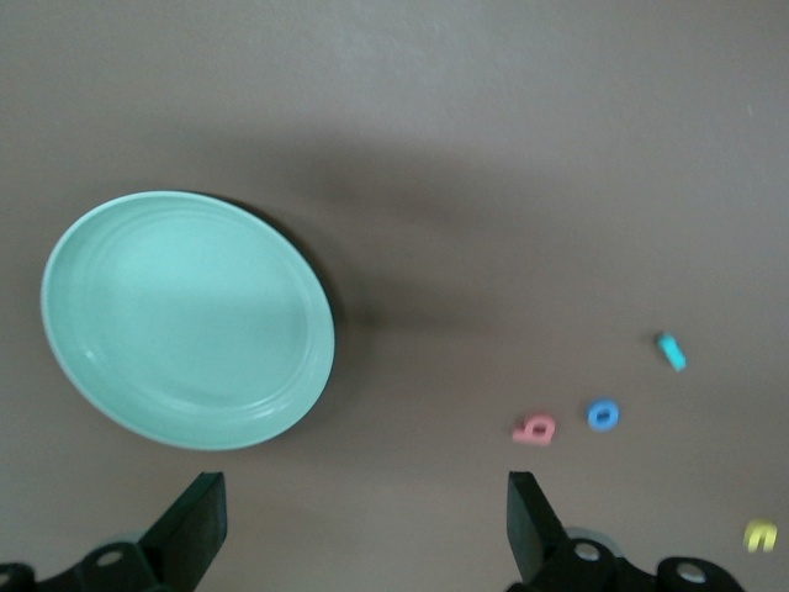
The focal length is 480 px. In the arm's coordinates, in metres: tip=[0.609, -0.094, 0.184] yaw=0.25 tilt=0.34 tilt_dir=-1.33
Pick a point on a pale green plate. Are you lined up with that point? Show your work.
Pale green plate: at (188, 317)
Spot straight below the gripper: (383, 276)
Gap right in the picture ≈ -0.143 m
Gap up in the picture ≈ -0.028 m
Picture right, in the arm's axes = (cos(yaw), sin(yaw)) = (cos(0.25), sin(0.25)) = (0.969, 0.247)
Picture up, in the arm's axes = (-sin(yaw), cos(yaw)) = (-0.247, 0.969)
Move = gap right × picture right + gap up × picture up = -0.143 × (0.969, 0.247) + (-0.028) × (-0.247, 0.969) = (-0.132, -0.062) m
New position = tip + move = (0.609, -0.094) + (-0.132, -0.062) = (0.477, -0.156) m
Length of the move = √((-0.132)² + (-0.062)²) = 0.146 m
Lined up (within 0.02 m)? 0.146 ≥ 0.02, so no
